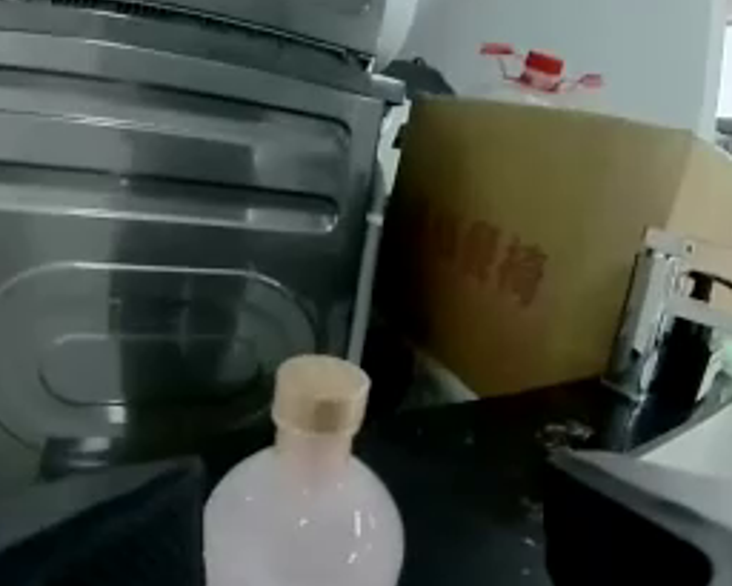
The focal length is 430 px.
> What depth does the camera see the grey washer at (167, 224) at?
43.7 cm
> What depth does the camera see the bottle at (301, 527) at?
13.1 cm
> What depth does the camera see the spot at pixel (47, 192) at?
37.2 cm
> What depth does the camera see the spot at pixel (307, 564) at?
13.0 cm
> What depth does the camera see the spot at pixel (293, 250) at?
51.1 cm
